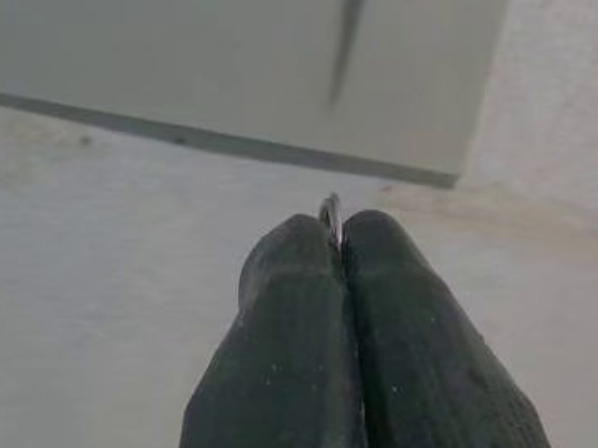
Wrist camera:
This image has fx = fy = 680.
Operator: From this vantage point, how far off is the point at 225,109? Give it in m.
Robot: Approximately 0.345 m.
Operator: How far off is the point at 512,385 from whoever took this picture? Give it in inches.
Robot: The depth is 2.7 in.
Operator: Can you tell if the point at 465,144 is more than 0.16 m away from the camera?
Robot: yes
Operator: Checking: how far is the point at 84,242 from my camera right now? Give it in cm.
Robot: Looks like 38.3 cm.
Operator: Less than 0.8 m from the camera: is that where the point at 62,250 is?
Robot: yes
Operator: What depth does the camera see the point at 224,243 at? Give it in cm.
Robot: About 37.8 cm from the camera.
